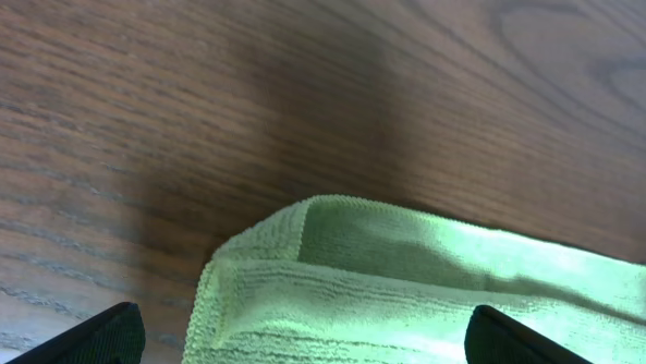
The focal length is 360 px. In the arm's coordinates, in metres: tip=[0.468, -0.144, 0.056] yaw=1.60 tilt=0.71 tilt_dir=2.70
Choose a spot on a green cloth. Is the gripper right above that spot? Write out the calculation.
Green cloth: pixel (384, 262)
Where the gripper would land: (260, 303)
Gap right in the image ~ 0.069 m
Gap up in the image ~ 0.014 m
Image right, in the arm's axes = (cos(yaw), sin(yaw)) = (cos(1.60), sin(1.60)) = (-0.029, 1.000)
Image up, in the arm's axes = (-sin(yaw), cos(yaw)) = (-1.000, -0.029)
Move = gap right * image right + gap up * image up = 0.069 * (-0.029, 1.000) + 0.014 * (-1.000, -0.029) = (-0.016, 0.069) m
New position = tip + move = (0.468, -0.144) + (-0.016, 0.069) = (0.452, -0.075) m
Distance to move = sqrt((-0.016)**2 + 0.069**2) = 0.071 m
Lined up (within 0.02 m)? 0.071 >= 0.02, so no
